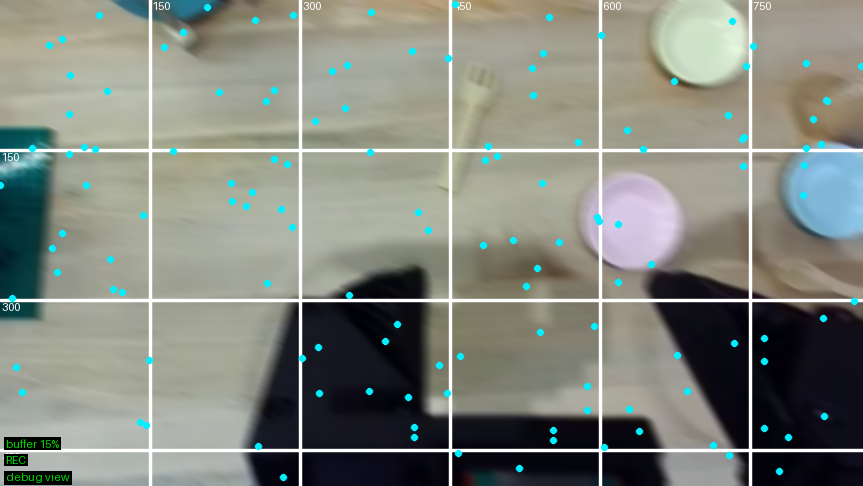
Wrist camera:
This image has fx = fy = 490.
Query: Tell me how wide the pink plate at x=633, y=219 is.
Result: The pink plate at x=633, y=219: about 82 mm.
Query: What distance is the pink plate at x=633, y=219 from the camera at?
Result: About 405 mm from the camera.
